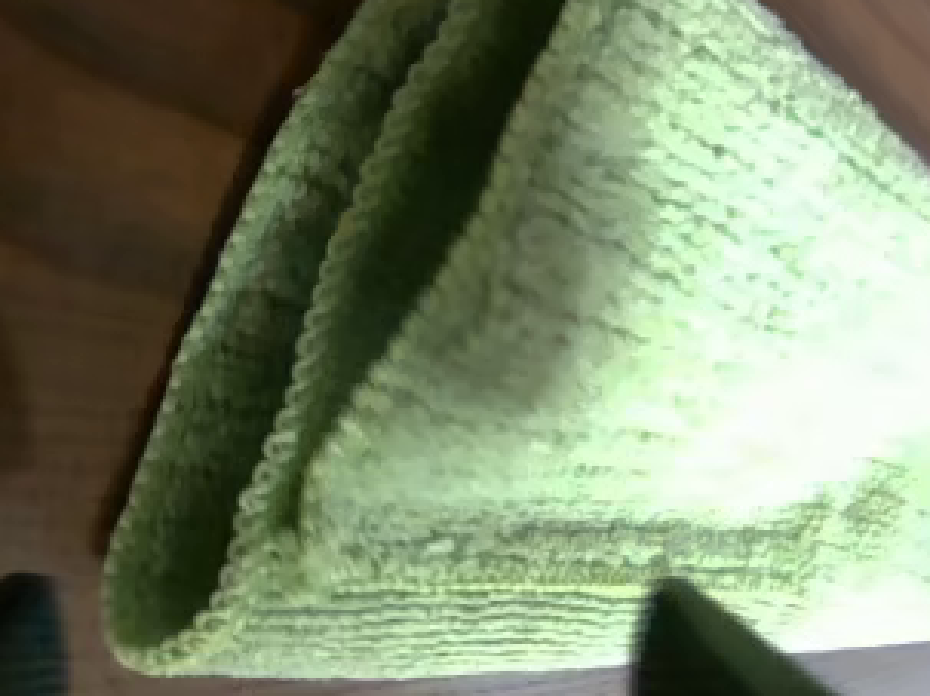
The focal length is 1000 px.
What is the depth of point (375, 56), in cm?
11.5
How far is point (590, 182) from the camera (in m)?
0.10
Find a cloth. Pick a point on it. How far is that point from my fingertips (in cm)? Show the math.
Where the fingertips would meet: pixel (328, 627), depth ≈ 9.5 cm
Cloth: pixel (621, 338), depth ≈ 12.2 cm
Ahead = object depth - fingertip depth = 12.2 - 9.5 = 2.7 cm
Right of the fingertips ≈ 3.5 cm
Down from the fingertips ≈ -2.6 cm
Distance = sqrt(ahead^2 + right^2 + down^2) = sqrt(2.7^2 + 3.5^2 + (-2.6)^2) = 5.1 cm
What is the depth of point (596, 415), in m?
0.13
